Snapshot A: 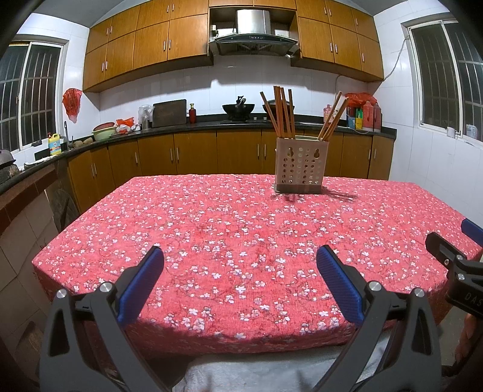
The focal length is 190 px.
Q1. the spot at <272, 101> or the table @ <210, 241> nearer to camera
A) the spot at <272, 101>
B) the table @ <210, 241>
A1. B

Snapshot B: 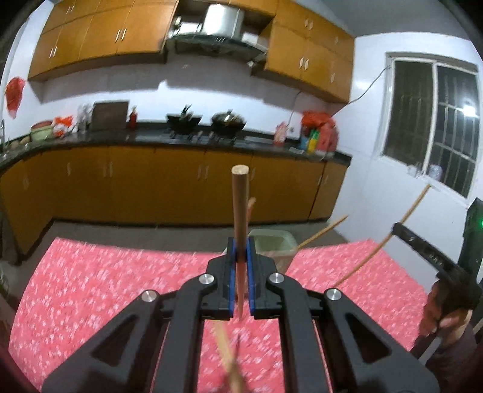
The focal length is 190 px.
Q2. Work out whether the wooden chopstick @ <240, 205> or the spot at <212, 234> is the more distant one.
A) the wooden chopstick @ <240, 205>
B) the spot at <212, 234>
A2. B

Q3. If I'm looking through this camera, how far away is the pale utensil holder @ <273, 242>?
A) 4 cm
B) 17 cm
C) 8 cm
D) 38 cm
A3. D

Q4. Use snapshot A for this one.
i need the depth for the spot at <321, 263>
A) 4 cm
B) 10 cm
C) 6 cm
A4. B

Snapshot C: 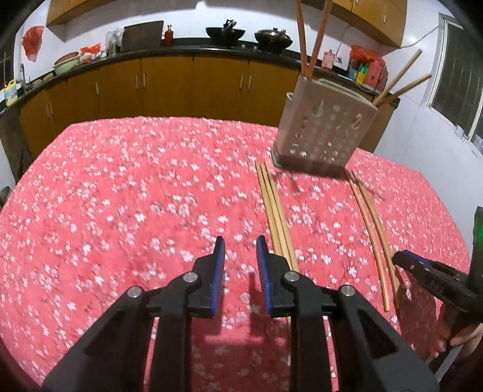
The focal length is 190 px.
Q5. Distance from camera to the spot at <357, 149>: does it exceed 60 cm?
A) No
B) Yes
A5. A

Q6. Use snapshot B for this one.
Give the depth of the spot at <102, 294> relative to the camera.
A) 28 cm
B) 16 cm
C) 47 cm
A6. A

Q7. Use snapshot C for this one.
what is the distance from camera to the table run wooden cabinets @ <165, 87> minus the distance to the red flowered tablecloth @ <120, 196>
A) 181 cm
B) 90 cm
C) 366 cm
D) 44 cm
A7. B

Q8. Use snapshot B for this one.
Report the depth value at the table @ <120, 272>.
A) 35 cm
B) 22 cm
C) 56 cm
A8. A

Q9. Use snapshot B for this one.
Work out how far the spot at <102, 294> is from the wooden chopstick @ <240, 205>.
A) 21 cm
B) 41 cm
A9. B

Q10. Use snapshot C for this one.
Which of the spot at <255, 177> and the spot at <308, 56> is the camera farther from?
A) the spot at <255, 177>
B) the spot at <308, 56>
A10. B

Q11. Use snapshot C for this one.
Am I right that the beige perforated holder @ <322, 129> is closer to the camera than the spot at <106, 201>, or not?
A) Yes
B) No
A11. B

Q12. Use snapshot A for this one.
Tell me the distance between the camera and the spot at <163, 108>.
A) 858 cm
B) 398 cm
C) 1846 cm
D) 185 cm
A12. D

